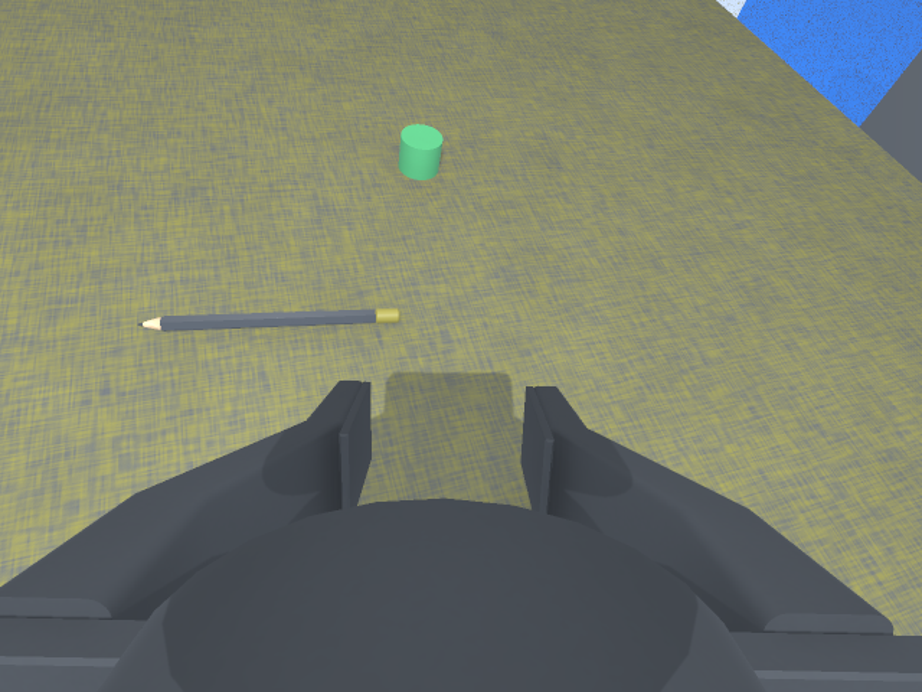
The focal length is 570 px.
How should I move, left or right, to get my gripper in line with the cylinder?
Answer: Left
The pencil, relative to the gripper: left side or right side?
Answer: Left
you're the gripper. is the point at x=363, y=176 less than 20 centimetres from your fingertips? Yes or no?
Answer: No
